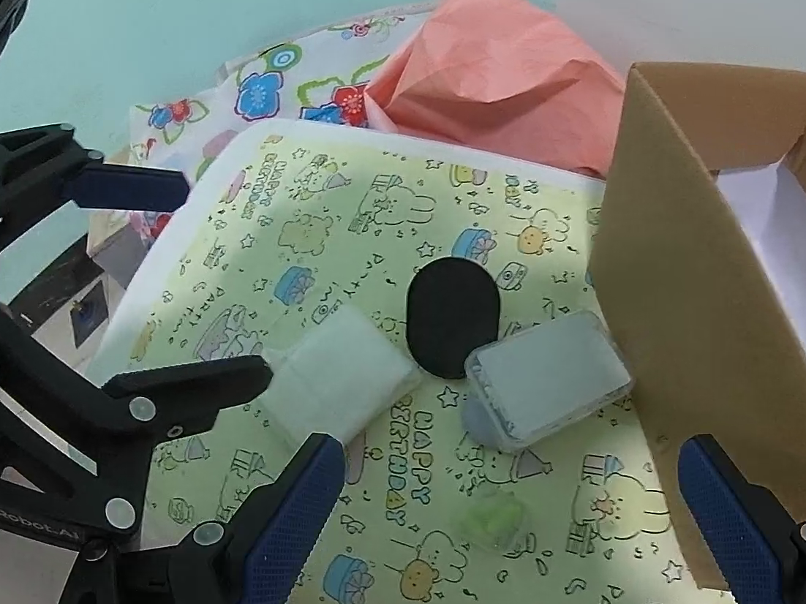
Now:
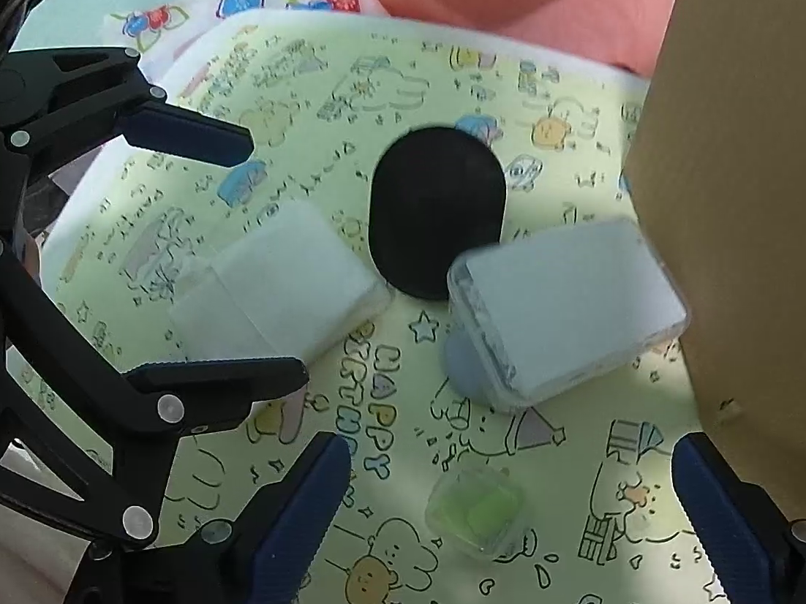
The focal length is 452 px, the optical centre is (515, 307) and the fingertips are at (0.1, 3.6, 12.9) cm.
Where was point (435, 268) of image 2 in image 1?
[456, 359]
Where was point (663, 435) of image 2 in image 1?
[623, 463]
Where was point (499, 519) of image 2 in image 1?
[508, 527]
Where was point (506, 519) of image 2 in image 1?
[513, 527]
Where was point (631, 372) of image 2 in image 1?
[597, 420]
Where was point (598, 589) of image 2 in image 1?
[582, 575]
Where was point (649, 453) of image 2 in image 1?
[613, 477]
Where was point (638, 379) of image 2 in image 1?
[602, 424]
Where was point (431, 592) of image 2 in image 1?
[463, 583]
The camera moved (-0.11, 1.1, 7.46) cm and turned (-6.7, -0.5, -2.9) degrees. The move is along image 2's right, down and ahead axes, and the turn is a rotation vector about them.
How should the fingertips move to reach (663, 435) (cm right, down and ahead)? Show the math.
In image 1: (623, 463)
Lens distortion: small
Corrected for the turn = (623, 463) rotated by (6.7, 0.5, 2.9) degrees = (617, 411)
Shift in x = 617 - 663 = -46 px
Pixels from centre = 617 - 515 = 102 px
Depth = (focal length × move right - pixels from centre × move ahead) / shift = (452 × (-0.11) - 102 × 7.46) / (-46) = (-49.72 - 760.92) / (-46) = -810.64 / (-46) = 17.6 cm
Right of the camera ≈ 6.2 cm
Down from the camera ≈ 5.4 cm
From the fingertips = (right, down, depth) - fingertips = (6.2, 5.4, 17.6) - (0.1, 3.6, 12.9) = (6.1, 1.8, 4.7) cm
Between the fingers? no
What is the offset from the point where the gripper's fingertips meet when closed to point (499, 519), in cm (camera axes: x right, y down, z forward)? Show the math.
In image 1: (508, 527)
Lens distortion: too large to triangulate
Estimated depth ≈ 14.4 cm
Right of the camera ≈ -0.6 cm
Down from the camera ≈ 7.4 cm
From the fingertips = (right, down, depth) - fingertips = (-0.6, 7.4, 14.4) - (0.1, 3.6, 12.9) = (-0.7, 3.8, 1.5) cm
Between the fingers? no
